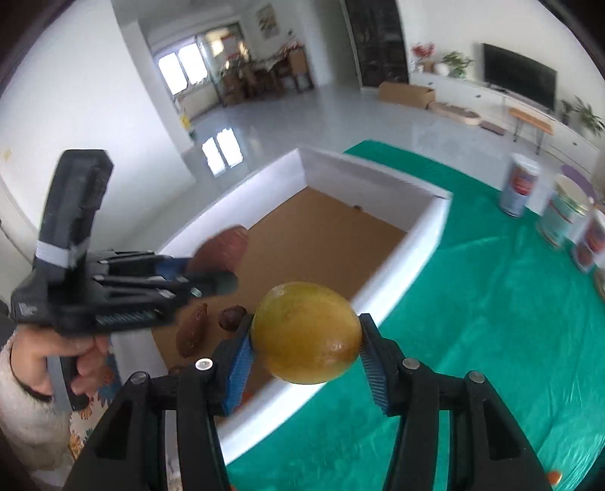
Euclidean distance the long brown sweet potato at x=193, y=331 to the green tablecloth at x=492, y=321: 16.8 in
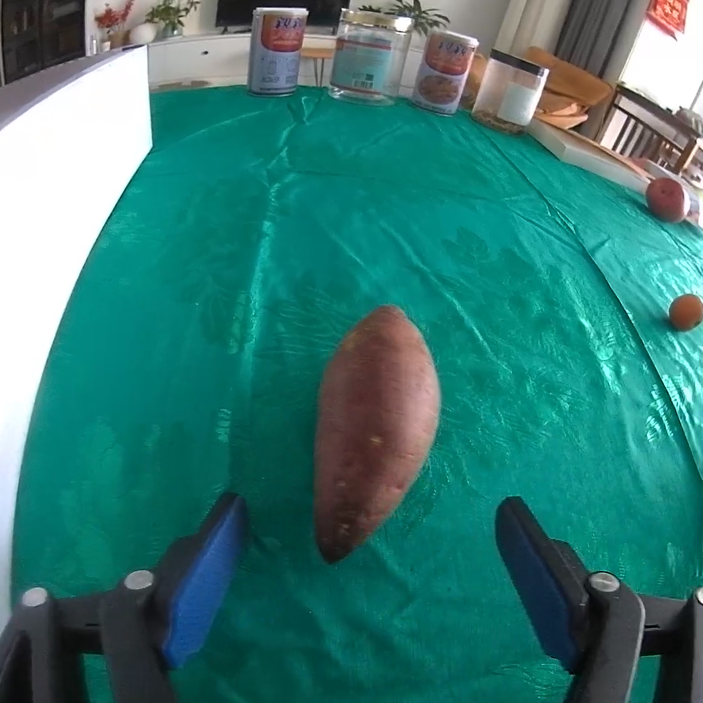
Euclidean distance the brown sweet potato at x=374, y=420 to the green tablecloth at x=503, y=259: 6.7 in
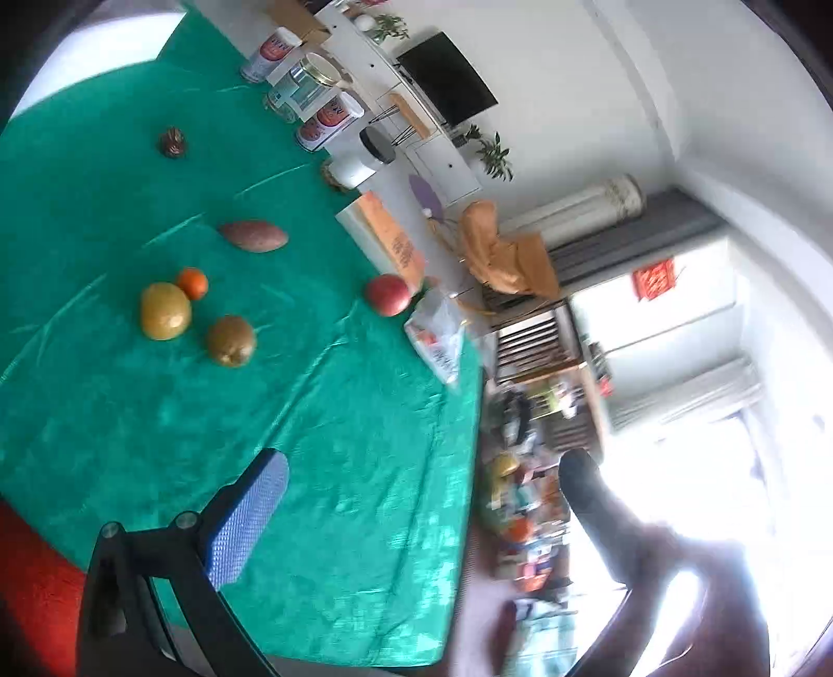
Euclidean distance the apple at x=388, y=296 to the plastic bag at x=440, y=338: 5.9 in
